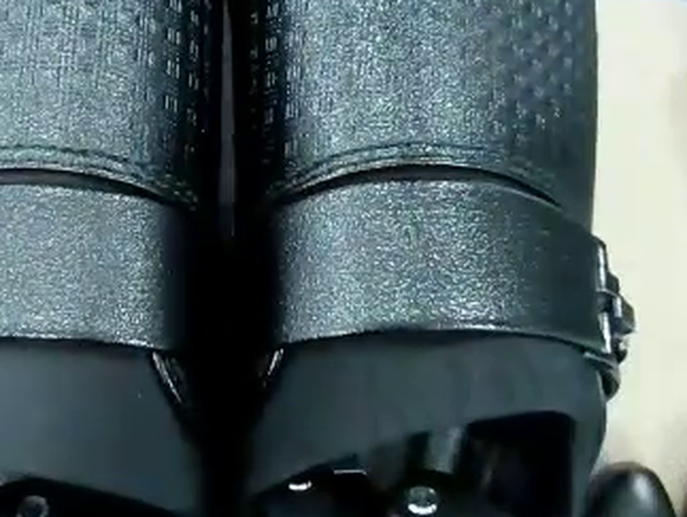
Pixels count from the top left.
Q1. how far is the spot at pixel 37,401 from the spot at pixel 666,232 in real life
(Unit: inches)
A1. 13.7 inches.

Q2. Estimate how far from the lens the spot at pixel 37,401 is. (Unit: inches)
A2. 3.7 inches.

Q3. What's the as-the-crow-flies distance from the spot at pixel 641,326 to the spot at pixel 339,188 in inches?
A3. 11.6 inches.

